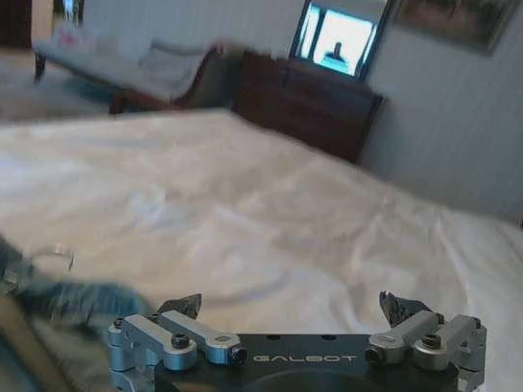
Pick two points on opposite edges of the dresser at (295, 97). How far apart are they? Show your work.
True size ≈ 112.6 cm
Endpoints: (241, 76), (370, 128)
Size in the image = √((370 - 241)² + (128 - 76)²) = 139 px
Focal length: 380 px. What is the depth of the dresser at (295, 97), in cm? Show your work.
Distance = focal length × true size / size in the image = 380 × 112.6 / 139 = 307.8 cm
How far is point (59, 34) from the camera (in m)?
3.402
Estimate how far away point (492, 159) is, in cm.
306.8
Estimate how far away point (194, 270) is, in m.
0.597
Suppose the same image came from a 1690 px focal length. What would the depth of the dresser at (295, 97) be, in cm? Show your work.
Distance = focal length × true size / size in the image = 1690 × 112.6 / 139 = 1369.0 cm
